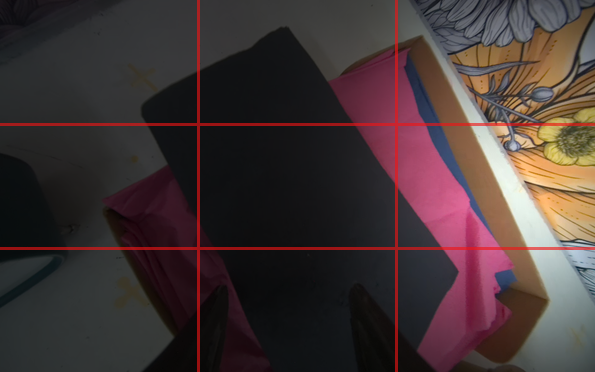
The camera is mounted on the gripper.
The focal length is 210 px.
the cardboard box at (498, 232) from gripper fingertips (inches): 7
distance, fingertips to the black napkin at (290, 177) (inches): 2
